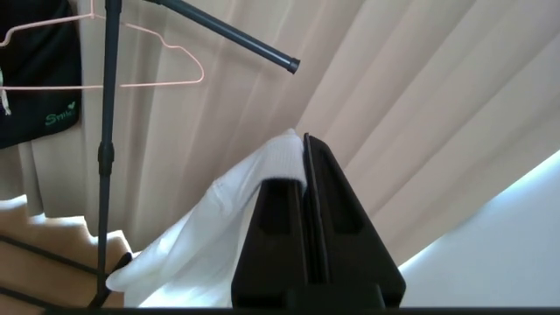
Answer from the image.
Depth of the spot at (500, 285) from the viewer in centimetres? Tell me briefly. The depth at the spot at (500, 285) is 71.9 centimetres.
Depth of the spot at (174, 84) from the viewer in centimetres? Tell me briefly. The depth at the spot at (174, 84) is 74.8 centimetres.
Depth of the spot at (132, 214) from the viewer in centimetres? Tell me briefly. The depth at the spot at (132, 214) is 115.9 centimetres.
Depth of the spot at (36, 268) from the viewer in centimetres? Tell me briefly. The depth at the spot at (36, 268) is 111.2 centimetres.
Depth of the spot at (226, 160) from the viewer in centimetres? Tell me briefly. The depth at the spot at (226, 160) is 90.9 centimetres.
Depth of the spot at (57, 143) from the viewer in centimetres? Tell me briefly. The depth at the spot at (57, 143) is 98.3 centimetres.
